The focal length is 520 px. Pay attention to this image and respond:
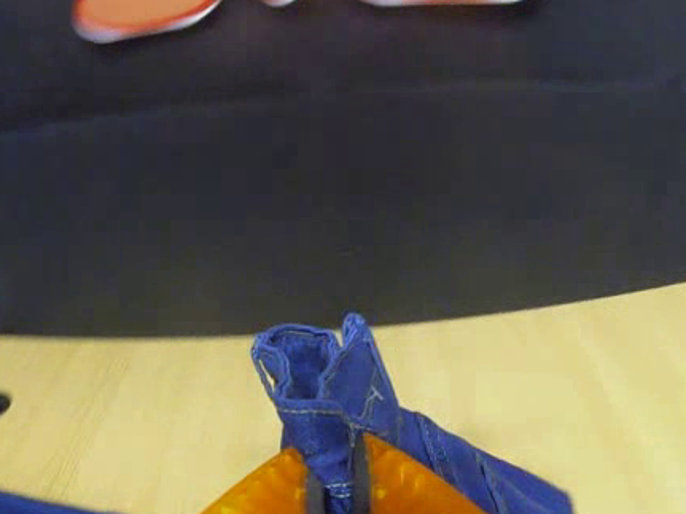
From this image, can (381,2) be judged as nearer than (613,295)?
Yes

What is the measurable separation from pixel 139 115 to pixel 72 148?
0.202 feet

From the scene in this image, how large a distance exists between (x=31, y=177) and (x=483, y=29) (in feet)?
1.136

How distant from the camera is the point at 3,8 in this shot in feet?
0.829

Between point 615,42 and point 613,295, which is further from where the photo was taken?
point 613,295

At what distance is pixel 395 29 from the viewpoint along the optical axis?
28.6cm

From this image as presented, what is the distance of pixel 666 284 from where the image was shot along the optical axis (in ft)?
1.425

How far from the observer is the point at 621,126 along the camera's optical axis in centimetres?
33.2

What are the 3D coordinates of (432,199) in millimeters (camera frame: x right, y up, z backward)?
(66, 47, -368)

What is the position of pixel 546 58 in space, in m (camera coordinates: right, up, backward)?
(0.139, 0.149, -0.300)

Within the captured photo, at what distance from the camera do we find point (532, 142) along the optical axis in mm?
339

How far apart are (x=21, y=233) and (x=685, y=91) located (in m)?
0.551

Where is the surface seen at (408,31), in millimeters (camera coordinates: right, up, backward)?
(42, 158, -287)

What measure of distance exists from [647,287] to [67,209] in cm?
52.0

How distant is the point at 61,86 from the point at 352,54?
20.1 centimetres

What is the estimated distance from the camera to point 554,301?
0.435 m

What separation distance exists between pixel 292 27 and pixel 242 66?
0.138ft

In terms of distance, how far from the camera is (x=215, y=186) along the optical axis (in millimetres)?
352

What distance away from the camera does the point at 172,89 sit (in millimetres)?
302

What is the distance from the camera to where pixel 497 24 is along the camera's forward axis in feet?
0.932
